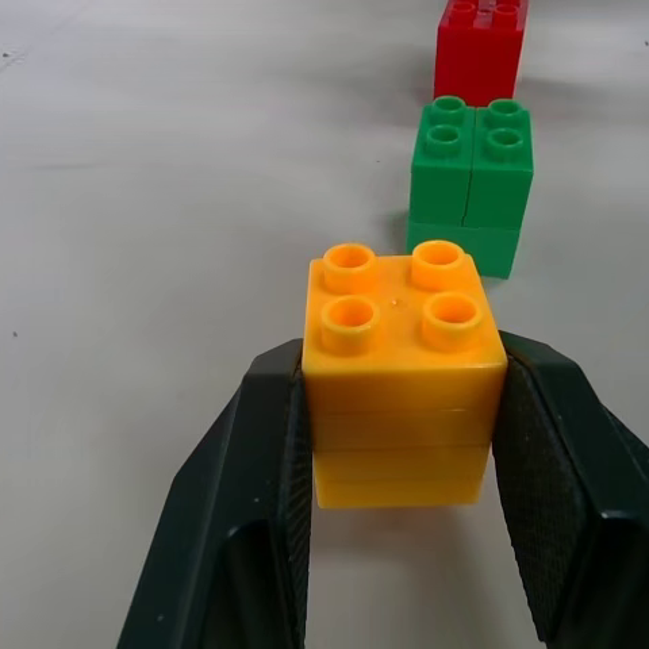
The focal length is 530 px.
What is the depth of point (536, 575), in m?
0.070
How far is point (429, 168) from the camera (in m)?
0.143
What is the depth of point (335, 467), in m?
0.094
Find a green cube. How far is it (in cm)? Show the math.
Pixel: (444, 145)
Endpoints: (412, 157), (471, 162)
Apparent size = √((471 - 412)² + (162 - 157)²) = 59 px
True size ≈ 1.6 cm
Distance = focal length · true size / apparent size = 530 · 1.6 / 59 = 14.4 cm
